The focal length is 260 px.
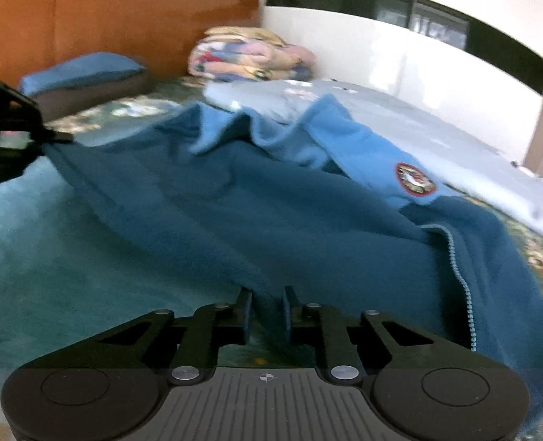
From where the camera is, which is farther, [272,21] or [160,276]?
[272,21]

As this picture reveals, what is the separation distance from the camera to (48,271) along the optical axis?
16.6 centimetres

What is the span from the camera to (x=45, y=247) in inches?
7.32

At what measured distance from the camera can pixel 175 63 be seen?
103.7cm

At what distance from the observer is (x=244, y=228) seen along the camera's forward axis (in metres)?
0.202

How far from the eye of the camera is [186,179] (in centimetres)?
25.0

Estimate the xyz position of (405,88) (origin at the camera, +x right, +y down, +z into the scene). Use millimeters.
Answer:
(864, -863, 1436)

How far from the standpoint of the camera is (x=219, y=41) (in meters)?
0.994

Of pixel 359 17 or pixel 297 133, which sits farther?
pixel 359 17

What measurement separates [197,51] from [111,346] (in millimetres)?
1328

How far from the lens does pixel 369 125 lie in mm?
538

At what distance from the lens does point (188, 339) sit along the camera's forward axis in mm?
70

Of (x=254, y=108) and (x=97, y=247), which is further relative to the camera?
(x=254, y=108)

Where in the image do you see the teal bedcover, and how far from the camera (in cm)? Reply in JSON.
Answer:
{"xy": [71, 266], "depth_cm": 17.7}

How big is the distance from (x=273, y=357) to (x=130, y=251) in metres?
0.146

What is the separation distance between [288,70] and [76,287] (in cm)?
127.5

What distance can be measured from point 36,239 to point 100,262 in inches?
3.64

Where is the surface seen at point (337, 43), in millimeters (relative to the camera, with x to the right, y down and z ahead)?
(453, -1203, 1497)

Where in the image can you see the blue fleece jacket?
[269, 209]
